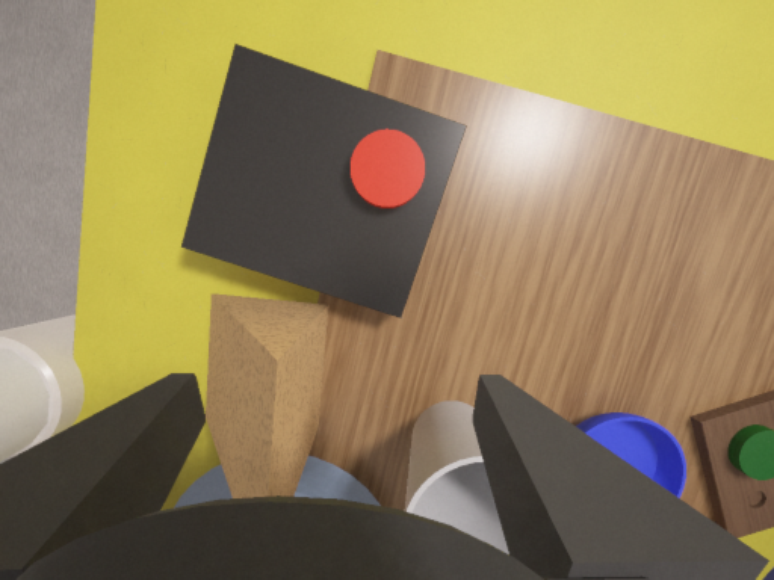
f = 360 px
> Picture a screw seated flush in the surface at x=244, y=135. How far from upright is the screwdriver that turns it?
0°
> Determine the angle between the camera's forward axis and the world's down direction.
7°
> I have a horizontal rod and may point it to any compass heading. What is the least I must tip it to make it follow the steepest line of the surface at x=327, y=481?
13°
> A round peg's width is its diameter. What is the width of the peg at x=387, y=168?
4.4 centimetres
